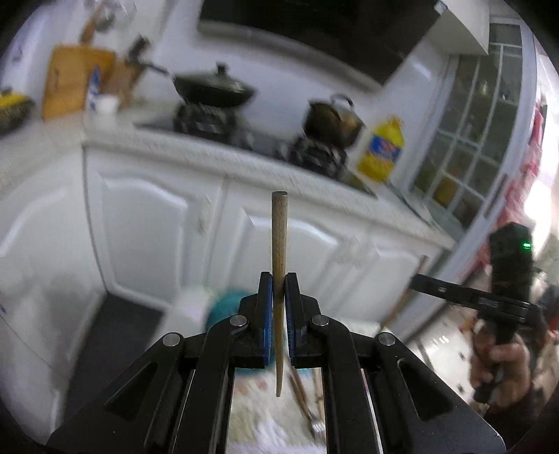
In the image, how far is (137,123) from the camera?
0.494 meters

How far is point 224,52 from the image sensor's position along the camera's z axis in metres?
0.719

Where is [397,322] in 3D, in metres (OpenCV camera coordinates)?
(0.612, 0.480, 0.893)

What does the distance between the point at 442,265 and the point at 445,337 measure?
105.9 cm

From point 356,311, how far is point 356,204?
58.1 cm

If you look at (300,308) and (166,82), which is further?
(166,82)

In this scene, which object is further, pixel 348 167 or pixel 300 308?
pixel 348 167

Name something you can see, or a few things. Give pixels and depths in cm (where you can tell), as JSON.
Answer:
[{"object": "wooden chopstick", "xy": [278, 241]}, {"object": "yellow oil bottle", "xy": [381, 150], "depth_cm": 88.5}, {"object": "pot", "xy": [332, 121], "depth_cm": 62.5}, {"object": "wok", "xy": [213, 89], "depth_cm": 53.2}, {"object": "fork", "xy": [316, 428]}, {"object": "patterned cloth", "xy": [252, 412], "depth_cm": 25.7}]

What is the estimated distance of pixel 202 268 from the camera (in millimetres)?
660

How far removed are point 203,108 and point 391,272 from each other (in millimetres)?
895

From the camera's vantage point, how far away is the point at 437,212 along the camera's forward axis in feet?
2.728

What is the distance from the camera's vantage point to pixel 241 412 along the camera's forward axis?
0.828ft

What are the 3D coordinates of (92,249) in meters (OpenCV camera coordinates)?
(-0.654, 0.074, 0.553)

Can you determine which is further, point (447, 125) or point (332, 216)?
point (447, 125)

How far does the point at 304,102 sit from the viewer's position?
34.93 inches

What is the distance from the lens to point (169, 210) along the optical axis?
21.03 inches

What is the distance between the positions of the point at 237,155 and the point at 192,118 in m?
0.297

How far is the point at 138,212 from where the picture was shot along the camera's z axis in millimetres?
528
